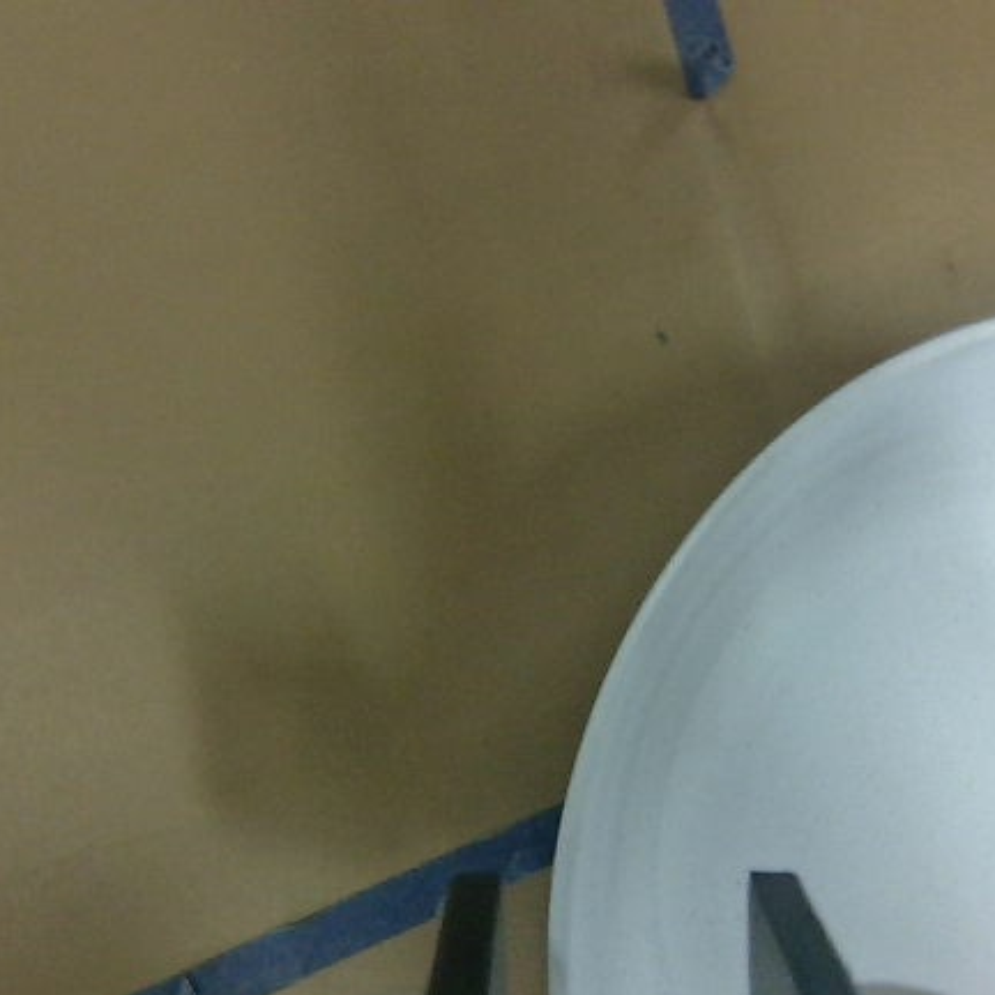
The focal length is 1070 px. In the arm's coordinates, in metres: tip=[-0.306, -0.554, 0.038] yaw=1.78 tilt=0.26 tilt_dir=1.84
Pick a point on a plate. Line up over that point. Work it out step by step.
Plate: pixel (940, 673)
Spot straight below the gripper: (591, 898)
Offset right in the image ≈ 0.075 m
Offset up in the image ≈ 0.030 m
Image right, in the arm's axes = (cos(yaw), sin(yaw)) = (cos(1.78), sin(1.78)) = (-0.208, 0.978)
Image up, in the arm's axes = (-sin(yaw), cos(yaw)) = (-0.978, -0.208)
Move = offset right × image right + offset up × image up = 0.075 × (-0.208, 0.978) + 0.030 × (-0.978, -0.208) = (-0.045, 0.067) m
Target = tip + move = (-0.306, -0.554) + (-0.045, 0.067) = (-0.351, -0.487) m
Distance to move = √((-0.045)² + 0.067²) = 0.081 m
Lined up before the move (within 0.02 m)? 0.081 ≥ 0.02, so no
